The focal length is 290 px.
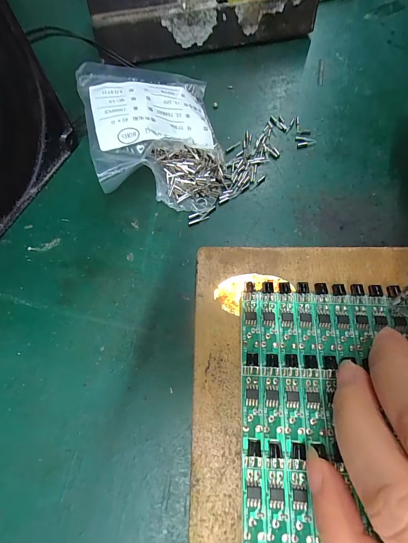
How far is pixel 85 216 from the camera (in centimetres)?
16.4

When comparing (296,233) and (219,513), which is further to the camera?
(296,233)

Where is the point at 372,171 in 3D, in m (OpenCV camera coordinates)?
(0.099, -0.059, 0.170)

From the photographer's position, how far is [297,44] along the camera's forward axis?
0.712ft

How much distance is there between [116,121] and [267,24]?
0.474 ft

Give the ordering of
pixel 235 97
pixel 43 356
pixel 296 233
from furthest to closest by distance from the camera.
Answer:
pixel 235 97 → pixel 296 233 → pixel 43 356

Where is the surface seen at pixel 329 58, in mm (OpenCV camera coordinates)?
(92, -156, 210)

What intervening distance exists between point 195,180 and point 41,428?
141 millimetres

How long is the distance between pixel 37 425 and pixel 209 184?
144mm

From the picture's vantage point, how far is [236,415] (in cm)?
11.7

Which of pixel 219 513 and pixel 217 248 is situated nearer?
pixel 219 513

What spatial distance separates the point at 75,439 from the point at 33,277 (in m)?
0.08

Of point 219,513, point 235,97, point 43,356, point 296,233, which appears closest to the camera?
point 219,513

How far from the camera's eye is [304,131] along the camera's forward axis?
181 millimetres

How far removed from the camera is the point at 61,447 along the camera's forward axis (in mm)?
119

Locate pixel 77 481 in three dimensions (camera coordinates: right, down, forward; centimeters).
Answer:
(-5.1, 8.4, 11.4)

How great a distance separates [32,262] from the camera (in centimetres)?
15.3

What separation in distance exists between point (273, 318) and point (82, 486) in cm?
10.3

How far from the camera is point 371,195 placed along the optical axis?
6.41 inches

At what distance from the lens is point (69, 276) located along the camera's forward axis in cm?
14.9

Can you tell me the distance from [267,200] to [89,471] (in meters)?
0.15

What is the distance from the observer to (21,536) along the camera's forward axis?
10.8 cm
